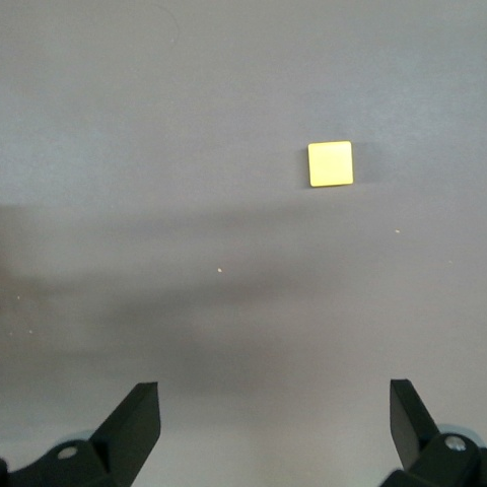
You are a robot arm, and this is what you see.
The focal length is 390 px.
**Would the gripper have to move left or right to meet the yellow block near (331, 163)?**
Right

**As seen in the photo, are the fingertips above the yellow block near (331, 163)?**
No

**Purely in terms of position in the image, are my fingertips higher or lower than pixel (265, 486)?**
Higher

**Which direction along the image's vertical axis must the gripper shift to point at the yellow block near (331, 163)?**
Up

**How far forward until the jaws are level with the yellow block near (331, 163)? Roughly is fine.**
31 cm

